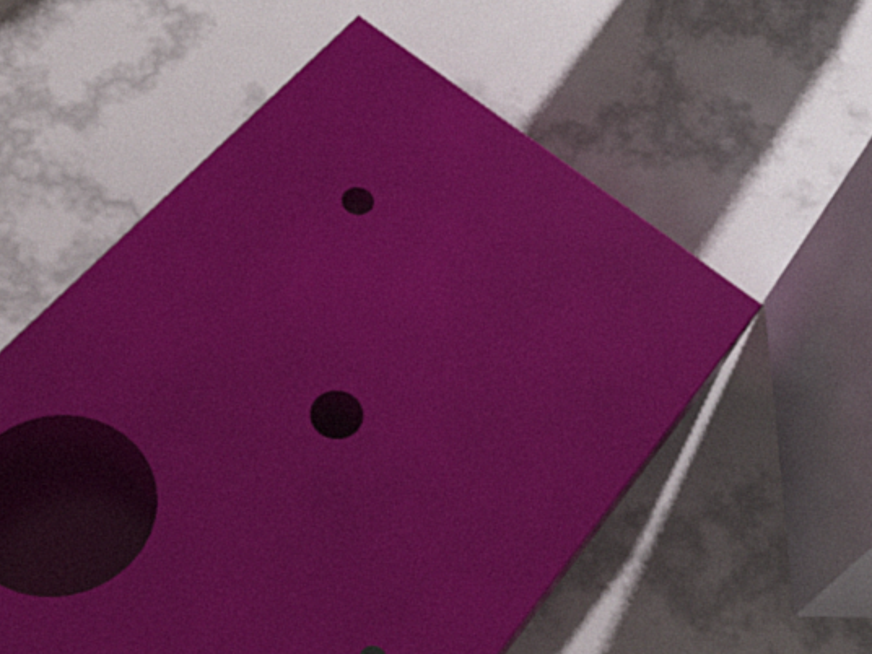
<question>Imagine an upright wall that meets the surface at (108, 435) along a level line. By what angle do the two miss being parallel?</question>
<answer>0°</answer>
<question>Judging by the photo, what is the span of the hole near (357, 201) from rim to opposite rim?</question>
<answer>0.6 cm</answer>
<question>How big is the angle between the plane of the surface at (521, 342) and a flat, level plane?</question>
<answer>0°</answer>
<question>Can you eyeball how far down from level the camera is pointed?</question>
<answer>63°</answer>
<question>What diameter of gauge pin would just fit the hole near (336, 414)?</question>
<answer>1.0 cm</answer>
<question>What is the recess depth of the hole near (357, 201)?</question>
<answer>0.4 cm</answer>
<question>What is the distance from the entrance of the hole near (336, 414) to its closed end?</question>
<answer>1.3 cm</answer>
